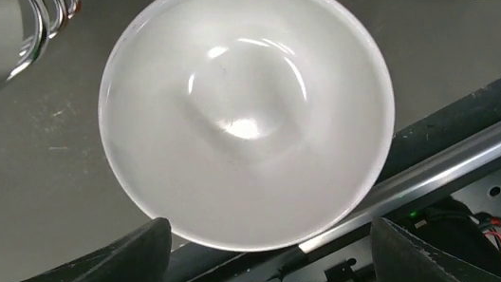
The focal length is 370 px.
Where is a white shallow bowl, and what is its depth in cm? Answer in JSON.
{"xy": [247, 109], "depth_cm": 19.1}
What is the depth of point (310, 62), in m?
0.18
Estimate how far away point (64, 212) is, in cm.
22.1
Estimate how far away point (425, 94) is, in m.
0.21
